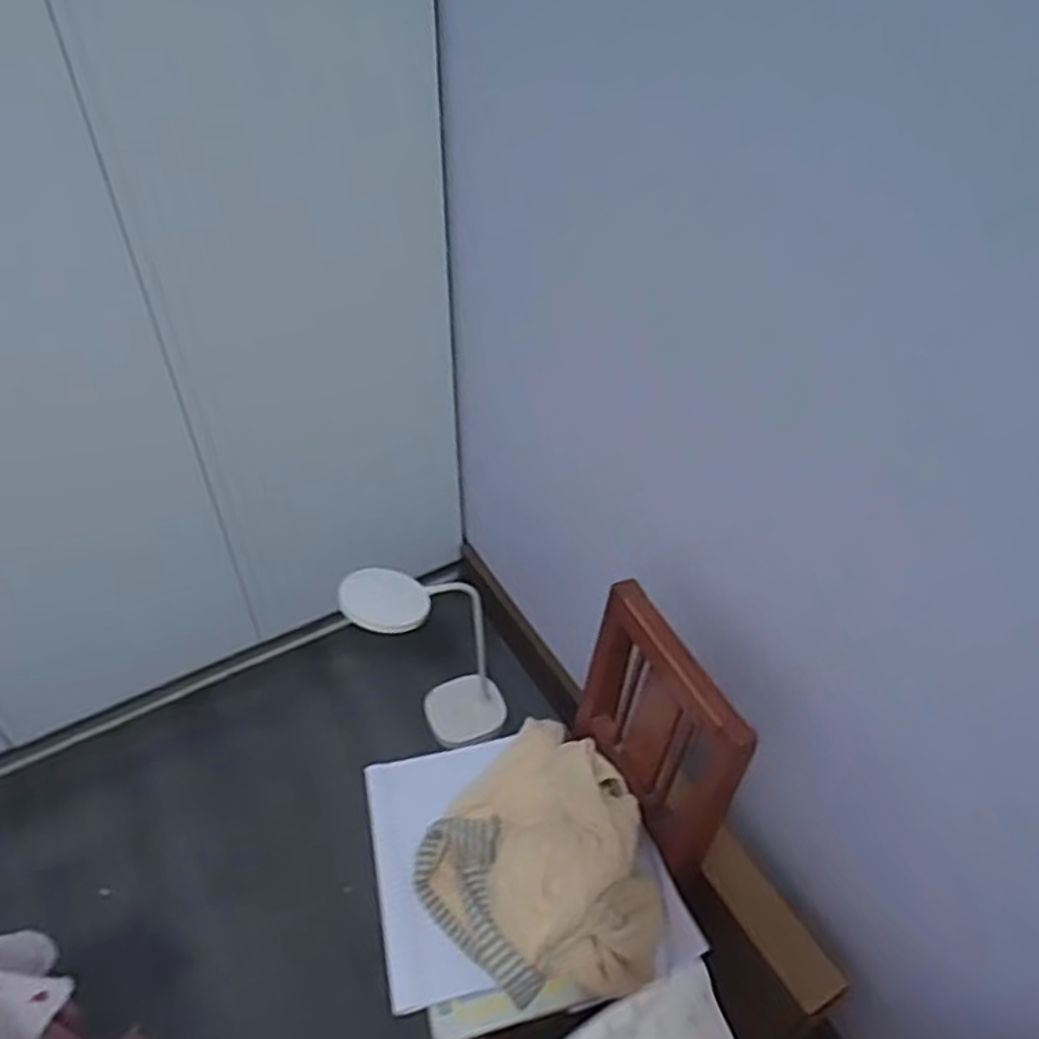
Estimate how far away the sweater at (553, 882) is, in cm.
99.5
